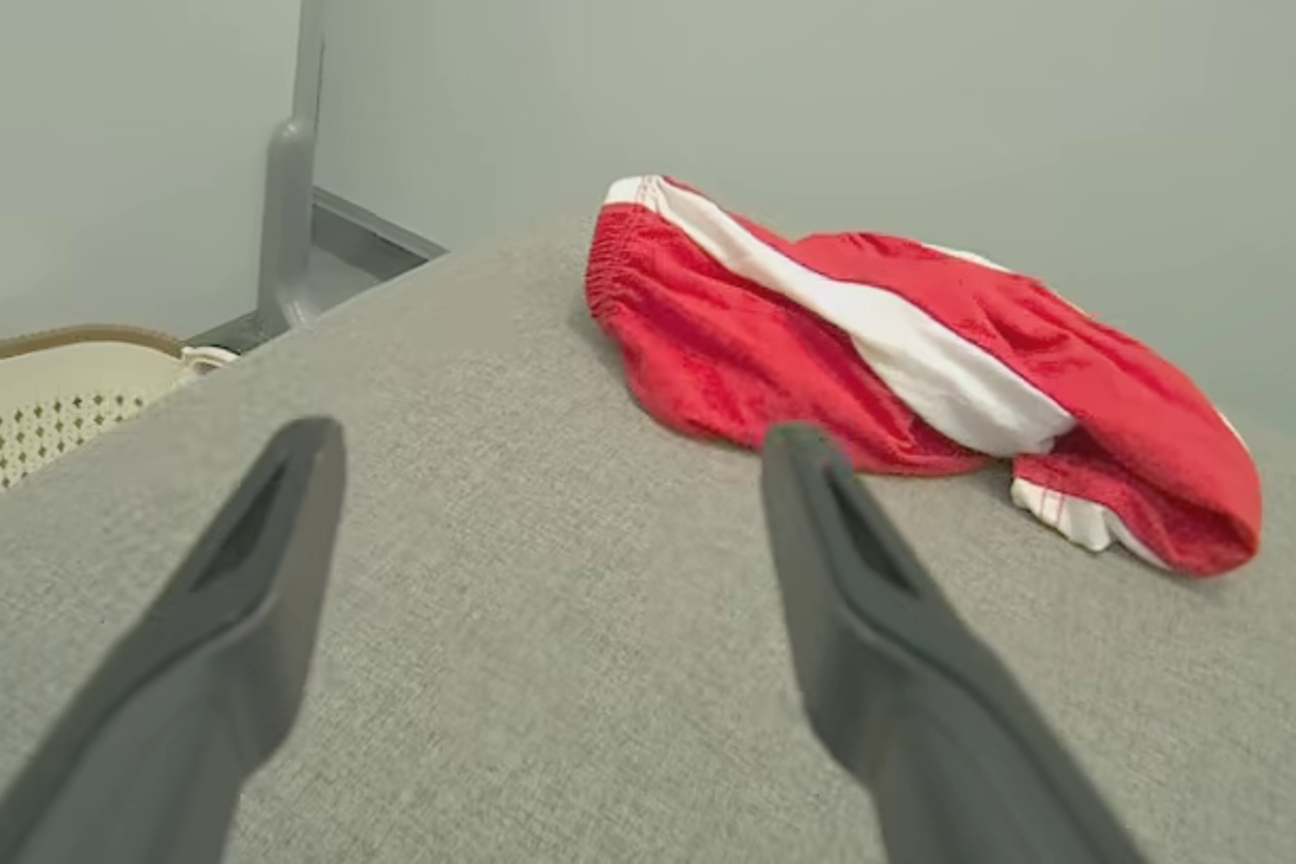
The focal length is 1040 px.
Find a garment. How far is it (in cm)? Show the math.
Pixel: (877, 337)
Opposite edges: (586, 274), (1253, 466)
Size in the image = √((1253 − 586)² + (466 − 274)²) = 694 px
Actual size ≈ 22.8 cm
Distance from the camera = focal length × actual size / size in the image = 1040 × 22.8 / 694 = 34.2 cm
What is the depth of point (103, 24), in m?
0.629
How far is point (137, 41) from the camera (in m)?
0.655
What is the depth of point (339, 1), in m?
1.021
